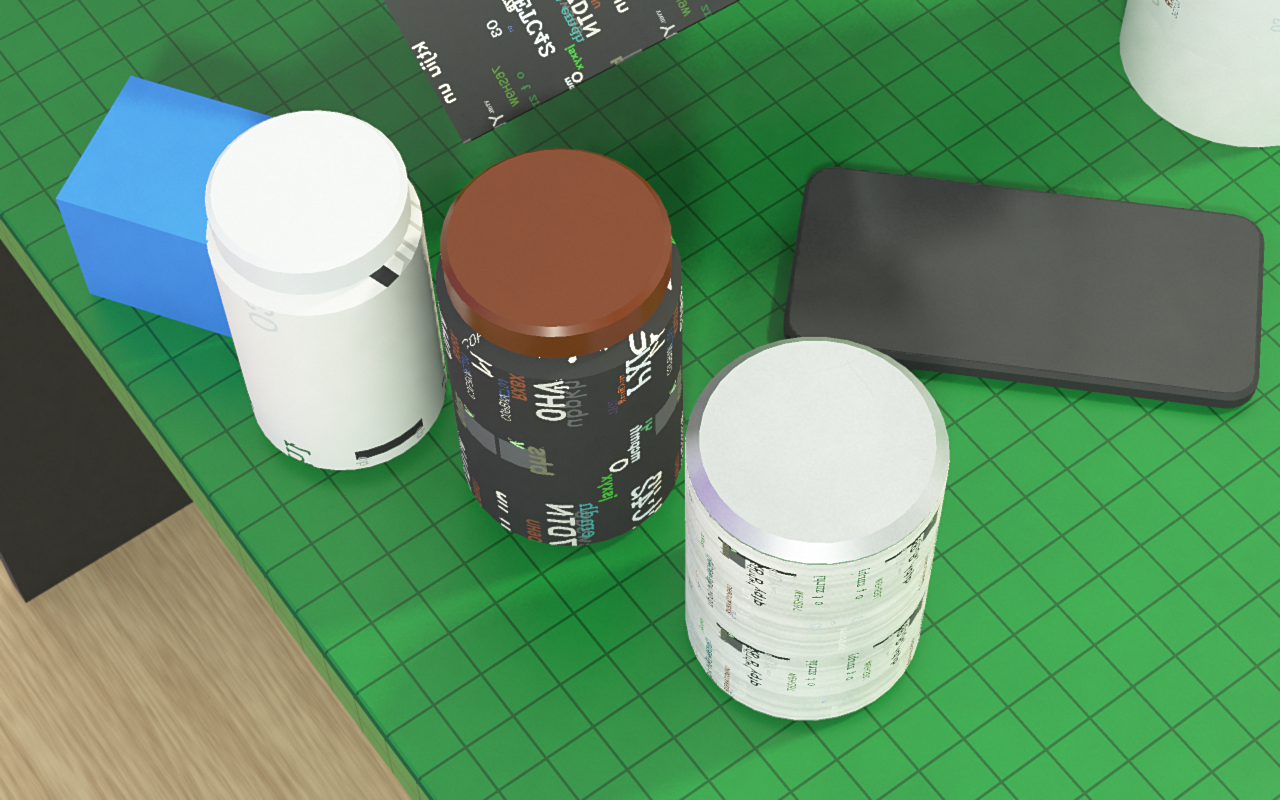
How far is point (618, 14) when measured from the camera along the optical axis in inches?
31.62

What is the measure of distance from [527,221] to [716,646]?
0.14m

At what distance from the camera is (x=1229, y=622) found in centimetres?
78.3

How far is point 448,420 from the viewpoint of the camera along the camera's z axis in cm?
82.7

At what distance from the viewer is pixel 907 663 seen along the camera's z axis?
0.77 m

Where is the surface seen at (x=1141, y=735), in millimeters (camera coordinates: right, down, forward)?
(154, 103, 763)

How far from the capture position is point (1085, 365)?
0.82 metres

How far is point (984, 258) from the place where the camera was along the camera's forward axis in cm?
84.8

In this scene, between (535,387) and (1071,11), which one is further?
(1071,11)

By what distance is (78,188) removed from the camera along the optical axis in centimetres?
81.3

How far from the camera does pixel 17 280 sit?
148.8cm

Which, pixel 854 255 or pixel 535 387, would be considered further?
pixel 854 255

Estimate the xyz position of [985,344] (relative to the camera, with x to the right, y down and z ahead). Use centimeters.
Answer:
(11.5, -1.9, 83.0)

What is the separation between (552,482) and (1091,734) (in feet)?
0.60

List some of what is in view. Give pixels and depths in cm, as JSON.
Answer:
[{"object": "phone", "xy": [1031, 286], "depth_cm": 84.2}, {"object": "jar", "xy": [564, 344], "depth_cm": 70.1}]

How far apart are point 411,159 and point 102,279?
118mm

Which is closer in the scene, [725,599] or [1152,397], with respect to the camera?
[725,599]

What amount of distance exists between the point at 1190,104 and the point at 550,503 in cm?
27.9
